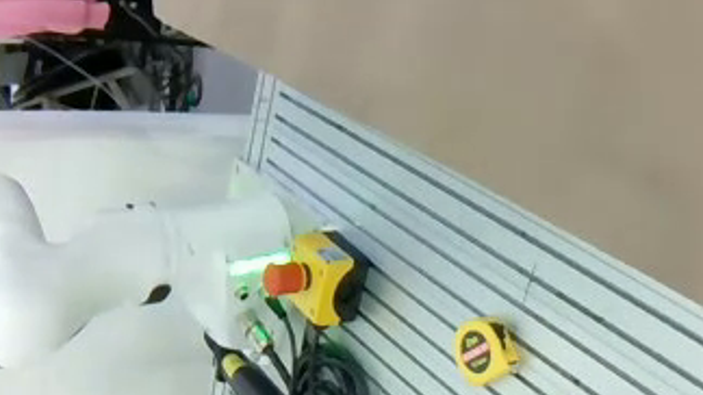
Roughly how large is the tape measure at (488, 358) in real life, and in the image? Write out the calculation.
Physical size ≈ 5.7 cm
Endpoints: (470, 322), (498, 378)
Size in the image = sqrt((498 - 470)^2 + (378 - 322)^2) = 63 px
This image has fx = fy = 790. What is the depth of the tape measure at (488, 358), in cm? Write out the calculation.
Distance from the camera = focal length * physical size / size in the image = 790 * 5.7 / 63 = 71.5 cm
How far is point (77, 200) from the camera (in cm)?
182.9
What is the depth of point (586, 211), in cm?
46.2
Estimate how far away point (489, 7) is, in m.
0.509
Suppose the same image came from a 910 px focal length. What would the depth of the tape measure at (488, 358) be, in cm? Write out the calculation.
Distance from the camera = focal length * physical size / size in the image = 910 * 5.7 / 63 = 82.3 cm
